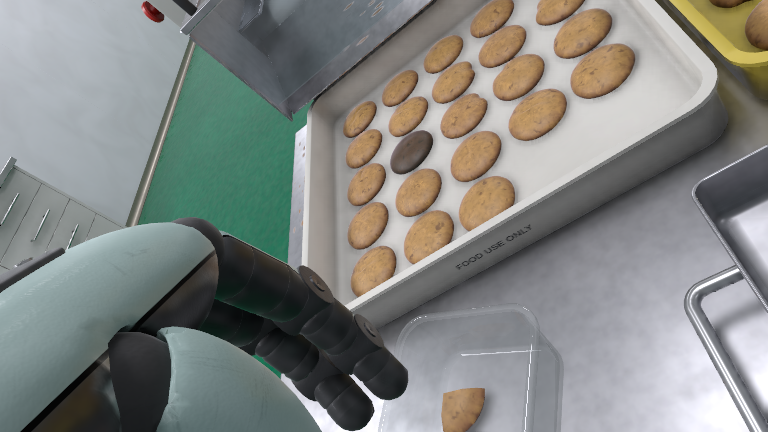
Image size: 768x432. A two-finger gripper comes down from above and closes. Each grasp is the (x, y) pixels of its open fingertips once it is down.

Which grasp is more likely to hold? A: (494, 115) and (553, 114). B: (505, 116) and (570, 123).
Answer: B

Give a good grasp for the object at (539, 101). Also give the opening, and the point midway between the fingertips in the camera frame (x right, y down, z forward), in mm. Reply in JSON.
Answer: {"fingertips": [[507, 118], [571, 115]], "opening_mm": 79, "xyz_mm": [161, -103, 601]}

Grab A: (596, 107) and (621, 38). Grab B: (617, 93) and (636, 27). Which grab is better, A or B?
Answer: A

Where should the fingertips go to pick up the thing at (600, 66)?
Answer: [[593, 105], [612, 41]]

